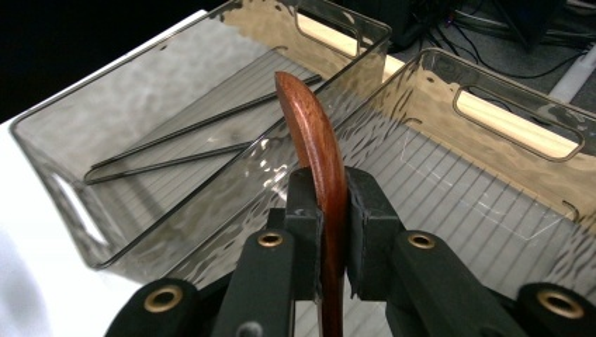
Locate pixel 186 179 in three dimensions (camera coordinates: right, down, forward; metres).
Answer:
(-0.100, 0.009, 0.273)

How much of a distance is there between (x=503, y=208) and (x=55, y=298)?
344 millimetres

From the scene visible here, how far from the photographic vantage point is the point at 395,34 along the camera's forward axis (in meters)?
1.252

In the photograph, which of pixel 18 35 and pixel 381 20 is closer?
pixel 18 35

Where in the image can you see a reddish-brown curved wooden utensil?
(314, 132)

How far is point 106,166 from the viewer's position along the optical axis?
0.287 m

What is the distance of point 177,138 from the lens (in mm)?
301

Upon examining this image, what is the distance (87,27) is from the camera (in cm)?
38.4

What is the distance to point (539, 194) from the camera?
0.230m

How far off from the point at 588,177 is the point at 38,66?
1.819ft

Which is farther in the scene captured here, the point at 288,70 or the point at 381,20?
the point at 381,20

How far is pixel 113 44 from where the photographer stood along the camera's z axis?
16.23 inches

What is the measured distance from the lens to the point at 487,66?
4.245ft

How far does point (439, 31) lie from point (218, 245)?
1574 millimetres

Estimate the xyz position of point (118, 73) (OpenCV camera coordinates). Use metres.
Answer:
(-0.152, -0.081, 0.259)

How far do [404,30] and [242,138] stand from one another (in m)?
1.169

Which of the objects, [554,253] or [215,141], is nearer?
[554,253]

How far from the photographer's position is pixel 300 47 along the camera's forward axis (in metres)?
0.338
